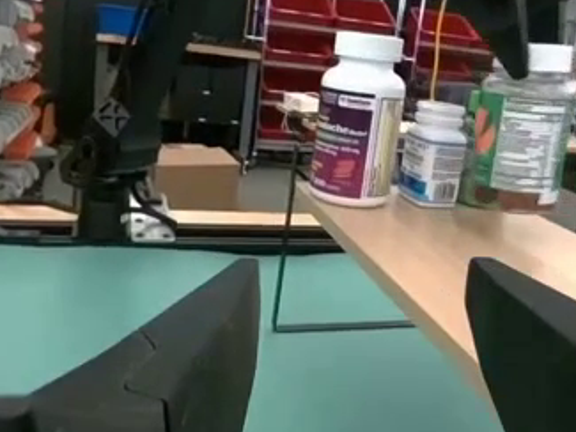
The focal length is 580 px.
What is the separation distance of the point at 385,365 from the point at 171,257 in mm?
285

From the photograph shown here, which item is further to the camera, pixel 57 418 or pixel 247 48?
pixel 247 48

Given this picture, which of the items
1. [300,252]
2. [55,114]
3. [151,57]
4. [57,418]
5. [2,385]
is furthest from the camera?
[55,114]

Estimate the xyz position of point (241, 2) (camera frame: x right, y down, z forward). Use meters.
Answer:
(-0.296, -1.376, 3.608)

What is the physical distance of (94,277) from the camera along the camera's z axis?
595mm

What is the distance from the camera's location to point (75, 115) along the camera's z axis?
4138mm

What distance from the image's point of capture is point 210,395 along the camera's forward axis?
7.4 centimetres

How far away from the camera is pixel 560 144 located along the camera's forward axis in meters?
0.37

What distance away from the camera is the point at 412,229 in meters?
0.41

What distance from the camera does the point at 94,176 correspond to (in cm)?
64.4

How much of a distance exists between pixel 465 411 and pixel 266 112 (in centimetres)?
354.0

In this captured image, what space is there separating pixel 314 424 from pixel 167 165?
2.81 metres

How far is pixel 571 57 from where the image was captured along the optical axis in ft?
1.22

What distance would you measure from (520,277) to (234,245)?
2.036 ft

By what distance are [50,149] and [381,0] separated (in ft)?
8.41

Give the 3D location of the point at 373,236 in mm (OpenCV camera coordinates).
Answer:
(57, 13, 382)

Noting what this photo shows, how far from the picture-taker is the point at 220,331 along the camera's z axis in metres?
0.08

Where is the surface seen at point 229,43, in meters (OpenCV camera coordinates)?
(-0.378, -1.124, 3.661)

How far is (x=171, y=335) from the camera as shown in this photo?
7.4cm

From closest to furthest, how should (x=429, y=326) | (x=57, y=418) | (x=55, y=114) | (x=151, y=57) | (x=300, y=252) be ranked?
(x=57, y=418), (x=429, y=326), (x=151, y=57), (x=300, y=252), (x=55, y=114)

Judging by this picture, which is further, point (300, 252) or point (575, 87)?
point (300, 252)

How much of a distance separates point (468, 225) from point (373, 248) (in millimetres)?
107

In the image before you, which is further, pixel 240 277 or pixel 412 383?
pixel 412 383
